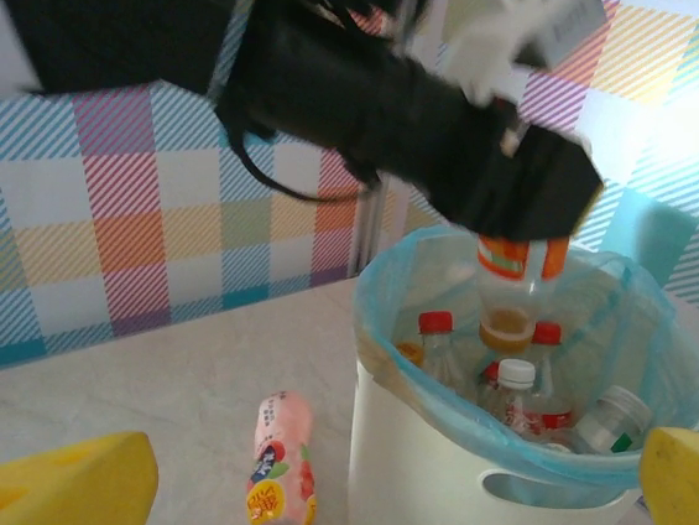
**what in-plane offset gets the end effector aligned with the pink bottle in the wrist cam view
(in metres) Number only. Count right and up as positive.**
[-0.106, -0.324]

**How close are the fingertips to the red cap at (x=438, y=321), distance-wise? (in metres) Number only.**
0.336

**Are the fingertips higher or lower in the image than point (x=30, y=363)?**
lower

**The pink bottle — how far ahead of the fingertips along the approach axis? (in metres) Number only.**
0.249

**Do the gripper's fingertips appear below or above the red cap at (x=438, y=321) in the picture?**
below

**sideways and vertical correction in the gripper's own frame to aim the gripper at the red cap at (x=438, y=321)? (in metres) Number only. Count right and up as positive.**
[0.039, -0.154]

